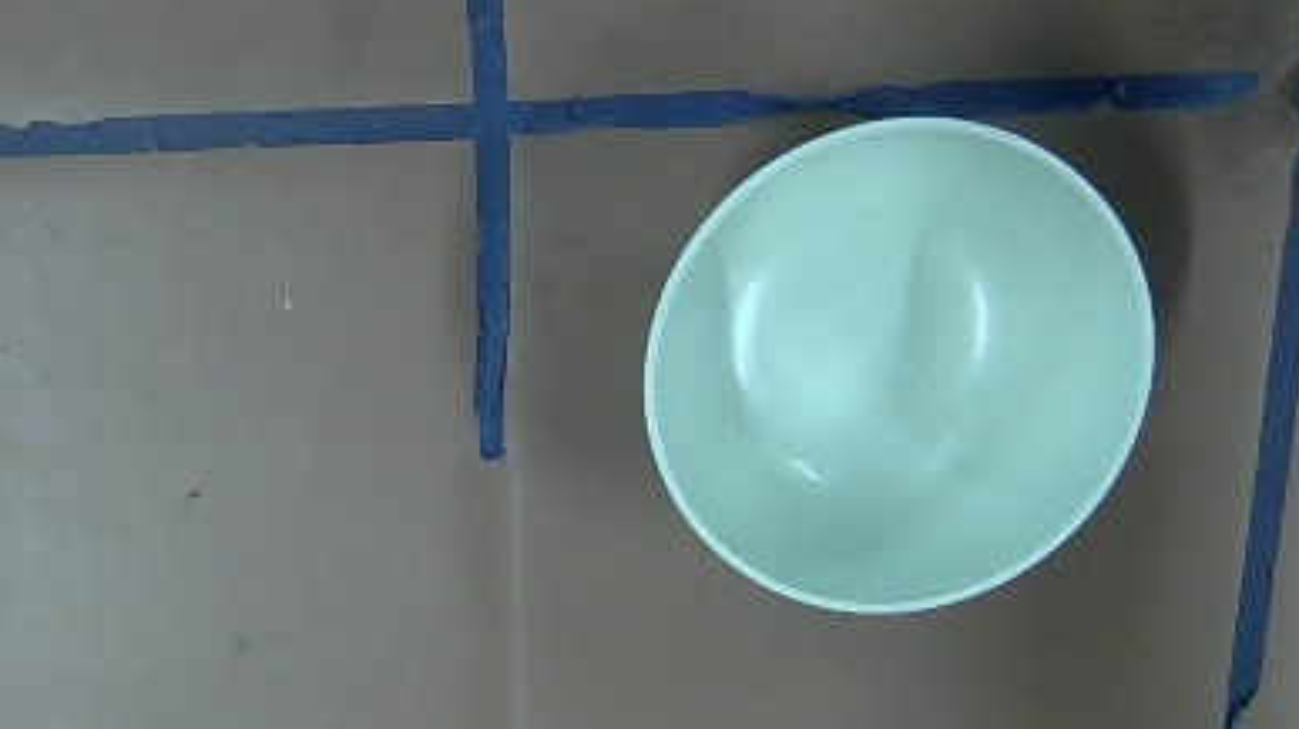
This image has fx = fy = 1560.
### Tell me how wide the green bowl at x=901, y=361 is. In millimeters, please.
around 130 mm

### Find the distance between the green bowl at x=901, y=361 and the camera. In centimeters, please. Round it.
around 45 cm

